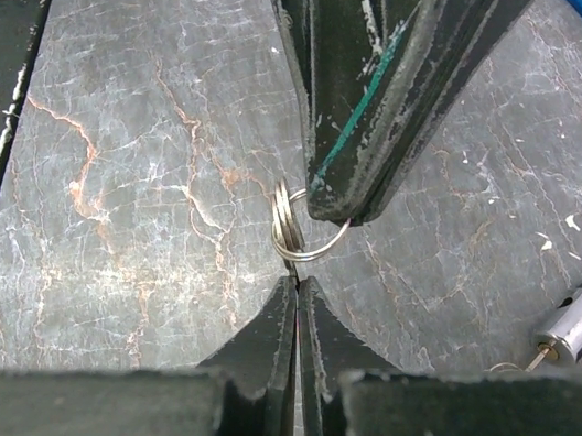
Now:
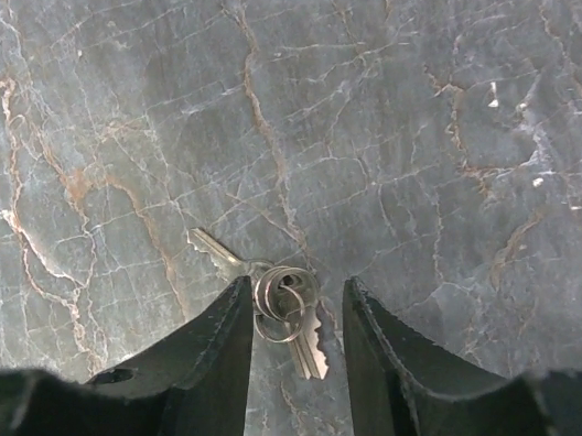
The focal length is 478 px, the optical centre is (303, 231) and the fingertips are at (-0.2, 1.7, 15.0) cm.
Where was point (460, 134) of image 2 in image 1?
[448, 174]
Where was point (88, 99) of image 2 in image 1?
[242, 135]
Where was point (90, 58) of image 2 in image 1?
[246, 116]
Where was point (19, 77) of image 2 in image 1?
[203, 120]
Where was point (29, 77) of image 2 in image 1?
[209, 120]
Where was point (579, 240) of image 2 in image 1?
[516, 233]
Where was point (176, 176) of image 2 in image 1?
[289, 178]
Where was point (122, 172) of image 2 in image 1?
[258, 173]
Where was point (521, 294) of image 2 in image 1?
[487, 259]
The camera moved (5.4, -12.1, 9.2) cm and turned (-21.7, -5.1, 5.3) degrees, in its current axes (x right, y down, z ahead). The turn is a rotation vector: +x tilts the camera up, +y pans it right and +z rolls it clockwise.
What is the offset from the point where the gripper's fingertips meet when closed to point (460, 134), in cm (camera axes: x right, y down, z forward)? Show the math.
Same point in image 1: (448, 174)
Lens distortion: small
Without the rotation = (448, 174) rotated by (21.7, 5.1, -5.3) degrees = (504, -53)
Parallax in y = -53 − 134 = -187 px
Pixels from centre = -53 − 231 = -284 px
Depth = (focal length × move down − pixels from centre × move ahead) / parallax = (478 × (-12.1) − (-284) × 9.2) / (-187) = (-5783.8 − (-2612.8)) / (-187) = -3171 / (-187) = 17.0 cm
Right of the camera = (x − centre x) × depth / focal length = (460 − 303) × 17.0 / 478 = 5.6 cm
Down from the camera = (y − centre y) × depth / focal length = (134 − 231) × 17.0 / 478 = -3.4 cm
From the fingertips = (right, down, depth) − fingertips = (5.6, -3.4, 17.0) − (-0.2, 1.7, 15.0) = (5.8, -5.1, 2.0) cm
Between the fingers? no
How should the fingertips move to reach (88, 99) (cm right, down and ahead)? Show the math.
Same point in image 1: (242, 135)
Lens distortion: small
Without the rotation = (242, 135) rotated by (21.7, 5.1, -5.3) degrees = (260, -72)
Parallax in x = 260 − 88 = 172 px
Pixels from centre = 260 − 303 = -43 px
Depth = (focal length × move right − pixels from centre × move ahead) / parallax = (478 × 5.4 − (-43) × 9.2) / 172 = (2581.2 − (-395.6)) / 172 = 2976.8 / 172 = 17.3 cm
Right of the camera = (x − centre x) × depth / focal length = (88 − 303) × 17.3 / 478 = -7.8 cm
Down from the camera = (y − centre y) × depth / focal length = (99 − 231) × 17.3 / 478 = -4.8 cm
From the fingertips = (right, down, depth) − fingertips = (-7.8, -4.8, 17.3) − (-0.2, 1.7, 15.0) = (-7.6, -6.5, 2.3) cm
Between the fingers? no
